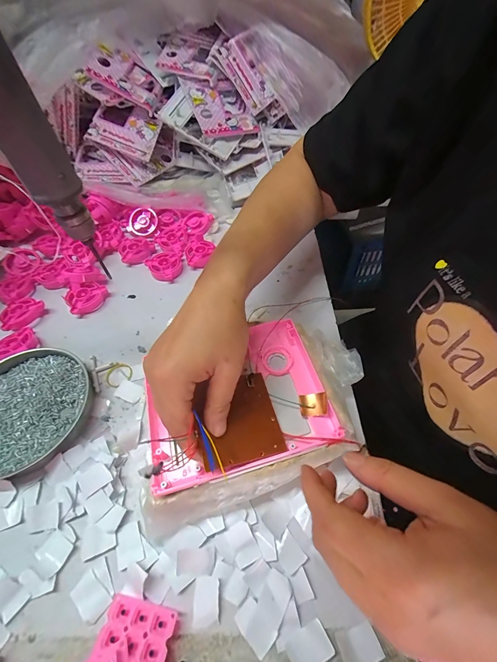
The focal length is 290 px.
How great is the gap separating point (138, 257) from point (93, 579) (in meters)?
0.378

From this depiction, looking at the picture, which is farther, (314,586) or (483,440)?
(314,586)

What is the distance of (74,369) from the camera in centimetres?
32.6

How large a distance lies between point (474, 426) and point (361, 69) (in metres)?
0.805

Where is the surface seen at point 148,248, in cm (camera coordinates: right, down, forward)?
(-15.4, -12.7, 44.7)

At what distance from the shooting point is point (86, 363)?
345 millimetres

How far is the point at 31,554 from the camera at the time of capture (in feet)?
0.780

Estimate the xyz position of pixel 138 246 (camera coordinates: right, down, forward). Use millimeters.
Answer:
(-171, -131, 451)

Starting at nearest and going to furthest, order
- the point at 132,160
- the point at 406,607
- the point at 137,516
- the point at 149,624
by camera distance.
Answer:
the point at 406,607
the point at 149,624
the point at 137,516
the point at 132,160

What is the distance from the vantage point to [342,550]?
0.496 feet

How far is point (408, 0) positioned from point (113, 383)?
2.493 feet

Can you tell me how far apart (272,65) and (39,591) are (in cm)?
75.9

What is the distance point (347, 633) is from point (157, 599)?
0.140 meters

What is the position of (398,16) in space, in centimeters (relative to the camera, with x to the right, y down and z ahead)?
(26.1, -54.6, 50.4)

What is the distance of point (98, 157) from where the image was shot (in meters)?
0.579

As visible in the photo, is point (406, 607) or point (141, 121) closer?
point (406, 607)

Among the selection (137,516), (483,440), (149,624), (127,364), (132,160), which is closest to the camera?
(483,440)

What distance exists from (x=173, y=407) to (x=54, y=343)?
260 millimetres

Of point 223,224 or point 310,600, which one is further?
point 223,224

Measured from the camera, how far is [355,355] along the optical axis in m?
0.299

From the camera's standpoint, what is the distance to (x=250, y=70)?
0.511m

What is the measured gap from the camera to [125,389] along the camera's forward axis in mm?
324

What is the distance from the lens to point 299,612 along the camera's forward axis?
21.2 cm
